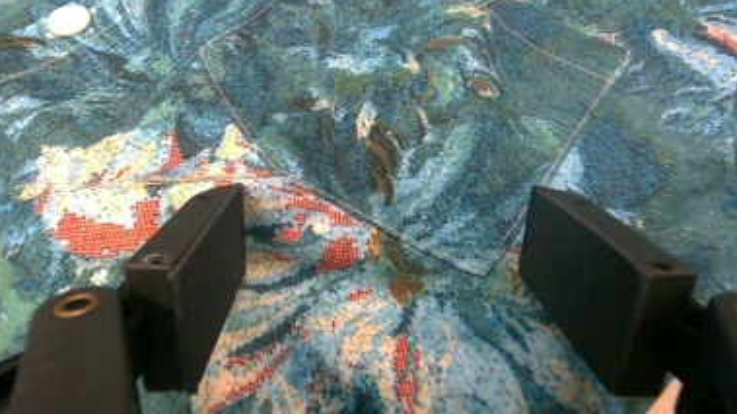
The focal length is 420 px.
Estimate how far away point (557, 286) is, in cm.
7.7
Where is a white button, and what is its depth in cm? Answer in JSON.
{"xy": [67, 20], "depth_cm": 13.6}
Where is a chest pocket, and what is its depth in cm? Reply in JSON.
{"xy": [417, 111], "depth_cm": 12.0}
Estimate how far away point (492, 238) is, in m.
0.104
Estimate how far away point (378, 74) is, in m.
0.126
